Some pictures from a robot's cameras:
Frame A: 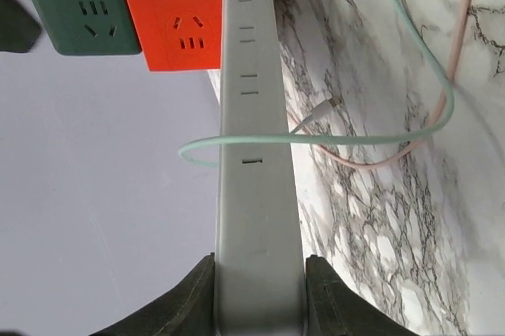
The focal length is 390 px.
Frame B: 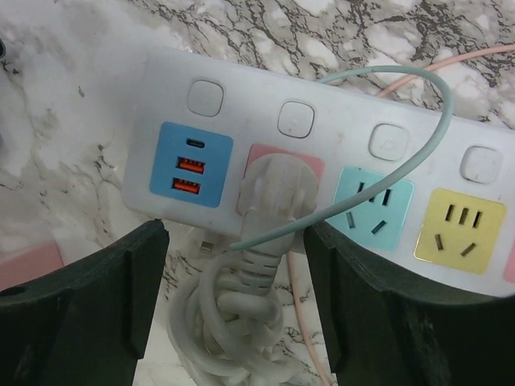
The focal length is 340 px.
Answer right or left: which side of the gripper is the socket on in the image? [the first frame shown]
Left.

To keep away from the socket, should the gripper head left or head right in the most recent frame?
Left.

